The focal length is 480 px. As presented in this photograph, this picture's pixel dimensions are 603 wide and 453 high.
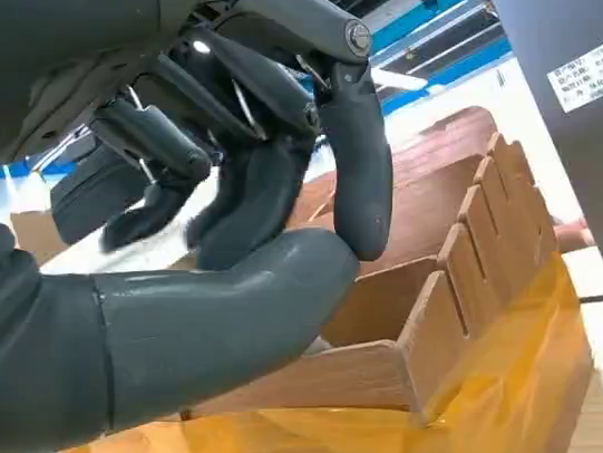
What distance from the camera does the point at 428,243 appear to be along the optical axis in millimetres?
217

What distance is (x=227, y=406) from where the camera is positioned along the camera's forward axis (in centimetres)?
16.1

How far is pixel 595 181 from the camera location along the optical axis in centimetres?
30.8

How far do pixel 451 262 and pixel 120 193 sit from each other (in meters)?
0.674

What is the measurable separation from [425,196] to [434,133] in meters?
0.056

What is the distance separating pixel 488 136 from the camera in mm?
234

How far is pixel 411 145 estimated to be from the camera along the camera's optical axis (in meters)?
0.261

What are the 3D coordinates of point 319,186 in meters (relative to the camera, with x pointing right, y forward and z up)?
(0.012, 0.303, 0.025)

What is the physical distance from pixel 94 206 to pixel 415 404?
2.475ft

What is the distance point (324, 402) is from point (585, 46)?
28.4cm

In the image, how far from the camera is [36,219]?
96.5 centimetres

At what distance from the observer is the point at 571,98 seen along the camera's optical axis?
0.301m

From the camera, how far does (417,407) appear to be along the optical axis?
0.111 m

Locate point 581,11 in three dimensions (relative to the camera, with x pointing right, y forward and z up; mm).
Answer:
(175, 284, 135)

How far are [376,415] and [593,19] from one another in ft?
0.950

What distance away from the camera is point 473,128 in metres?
0.239

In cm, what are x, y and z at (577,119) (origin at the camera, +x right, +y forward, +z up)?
(18.4, 30.3, 7.1)
